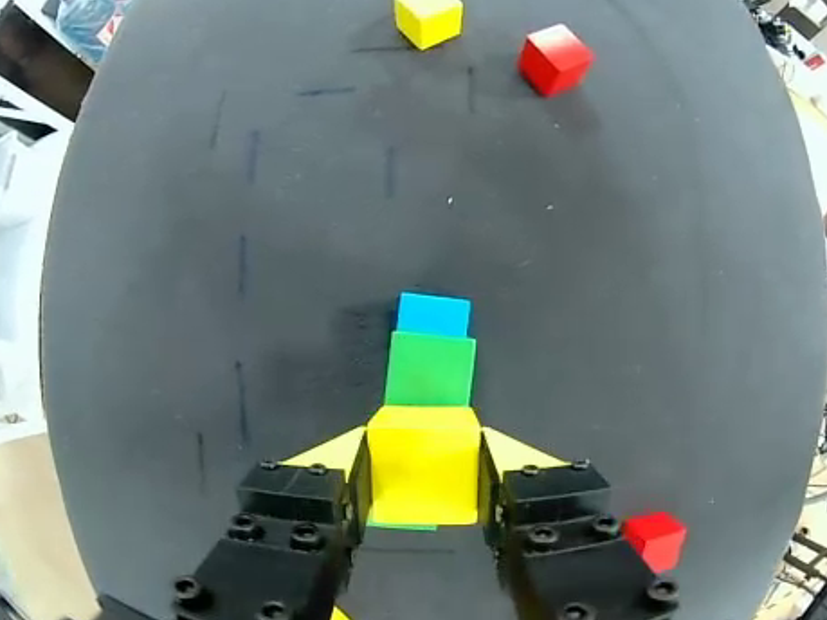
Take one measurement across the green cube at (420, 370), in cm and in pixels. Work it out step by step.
Physical span ≈ 2.9 cm
Edges: (389, 367), (472, 375)
Span in the image = √((472 - 389)² + (375 - 367)²) = 83 px
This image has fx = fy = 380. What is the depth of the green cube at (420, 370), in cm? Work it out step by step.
Depth = focal length × physical span / span in the image = 380 × 2.9 / 83 = 13.3 cm
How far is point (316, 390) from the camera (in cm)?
18.8
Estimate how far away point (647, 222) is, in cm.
19.5
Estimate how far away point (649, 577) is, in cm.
4.4
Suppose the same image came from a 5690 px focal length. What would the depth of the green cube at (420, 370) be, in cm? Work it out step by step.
Depth = focal length × physical span / span in the image = 5690 × 2.9 / 83 = 198.8 cm
